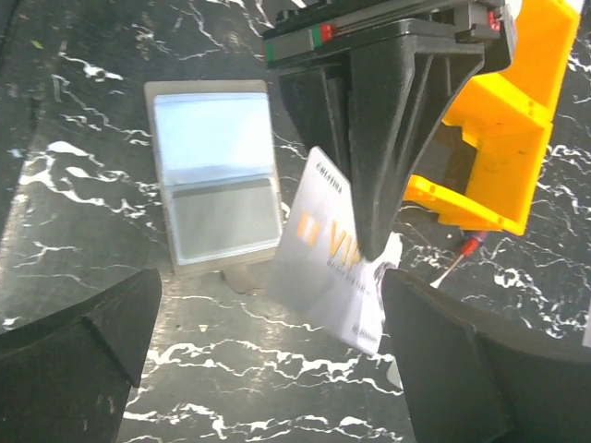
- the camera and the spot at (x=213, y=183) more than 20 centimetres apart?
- Yep
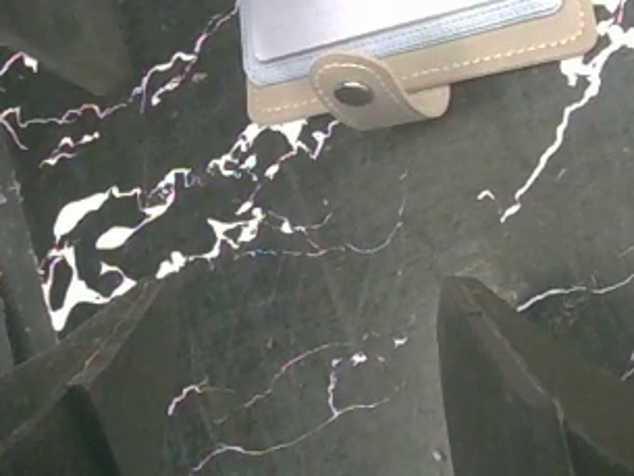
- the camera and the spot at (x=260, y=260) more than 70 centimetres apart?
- Nope
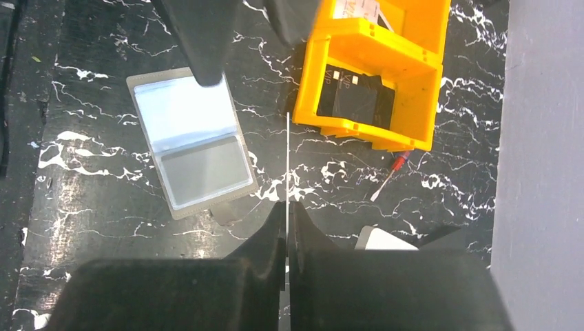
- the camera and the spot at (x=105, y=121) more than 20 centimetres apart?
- Yep
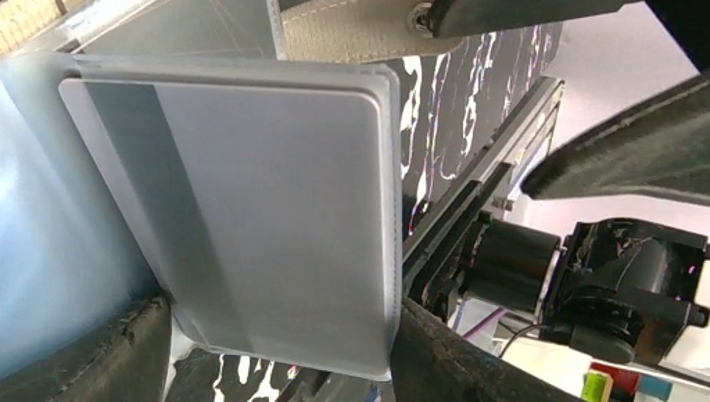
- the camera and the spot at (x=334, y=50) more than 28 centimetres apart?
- Nope
